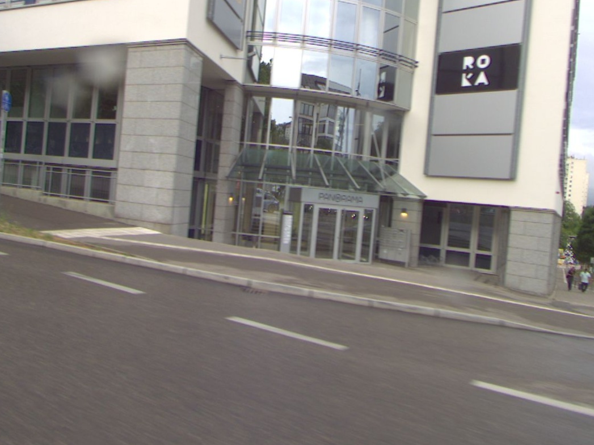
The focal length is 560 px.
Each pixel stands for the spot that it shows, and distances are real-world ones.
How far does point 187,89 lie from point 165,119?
39.9 inches

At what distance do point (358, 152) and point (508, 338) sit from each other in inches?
707

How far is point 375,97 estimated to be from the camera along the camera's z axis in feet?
72.1

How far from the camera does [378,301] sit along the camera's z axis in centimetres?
988

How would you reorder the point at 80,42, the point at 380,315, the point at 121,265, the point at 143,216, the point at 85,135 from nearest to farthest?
the point at 380,315, the point at 121,265, the point at 143,216, the point at 80,42, the point at 85,135

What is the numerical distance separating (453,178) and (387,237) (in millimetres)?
3481

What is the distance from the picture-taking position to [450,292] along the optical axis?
13.3m

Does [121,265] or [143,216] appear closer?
[121,265]

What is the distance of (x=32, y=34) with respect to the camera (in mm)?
17953

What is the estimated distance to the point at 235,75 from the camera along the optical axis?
20.0 meters

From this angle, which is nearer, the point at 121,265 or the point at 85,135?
the point at 121,265

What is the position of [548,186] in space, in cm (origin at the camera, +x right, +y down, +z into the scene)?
(868, -122, 1962)

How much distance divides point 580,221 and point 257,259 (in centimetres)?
7671

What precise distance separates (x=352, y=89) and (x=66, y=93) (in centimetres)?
1171

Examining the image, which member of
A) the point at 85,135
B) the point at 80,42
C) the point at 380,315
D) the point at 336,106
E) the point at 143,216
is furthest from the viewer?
the point at 336,106

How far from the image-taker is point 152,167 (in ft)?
51.1

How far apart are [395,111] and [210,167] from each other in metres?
8.26

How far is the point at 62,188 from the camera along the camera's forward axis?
20.2 m

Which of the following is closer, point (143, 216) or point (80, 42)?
point (143, 216)

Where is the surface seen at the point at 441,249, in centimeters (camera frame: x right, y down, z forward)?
(633, 111, 2496)

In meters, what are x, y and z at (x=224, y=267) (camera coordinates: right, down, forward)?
(-1.43, 0.85, 11.01)

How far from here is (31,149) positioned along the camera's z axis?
21.1 metres

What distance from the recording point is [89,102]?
78.0ft
